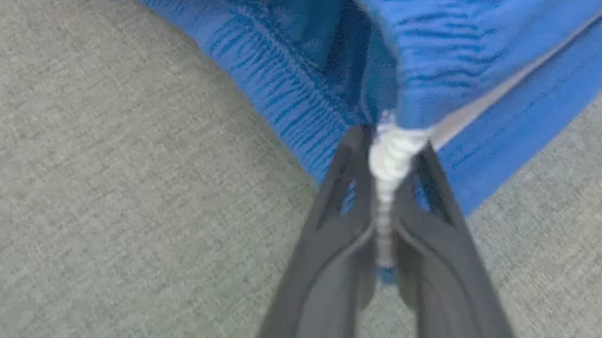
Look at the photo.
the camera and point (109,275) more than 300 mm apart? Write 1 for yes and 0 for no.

0

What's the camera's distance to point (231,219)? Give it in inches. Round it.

around 7 in

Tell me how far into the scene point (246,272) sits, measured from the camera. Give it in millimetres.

around 164 mm

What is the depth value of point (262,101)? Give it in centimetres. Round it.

around 16 cm

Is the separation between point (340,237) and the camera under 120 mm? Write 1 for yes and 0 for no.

1

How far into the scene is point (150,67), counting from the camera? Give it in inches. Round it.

around 7 in

